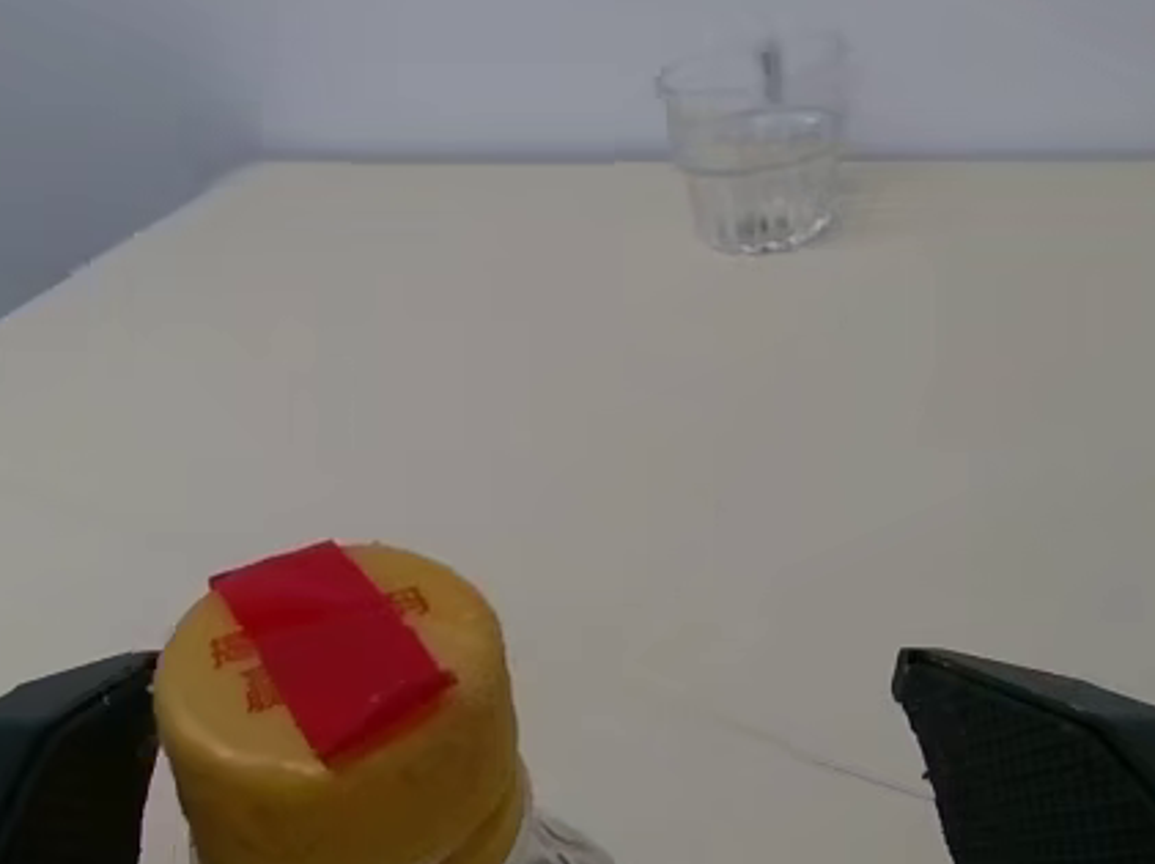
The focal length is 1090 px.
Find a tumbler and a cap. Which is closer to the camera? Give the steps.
Tumbler: at (761, 149), depth ≈ 47.9 cm
Cap: at (338, 741), depth ≈ 7.5 cm
Comparison: 7.5 < 47.9
Closer: cap
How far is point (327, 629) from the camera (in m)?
0.084
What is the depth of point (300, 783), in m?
0.075
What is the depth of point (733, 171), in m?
0.483
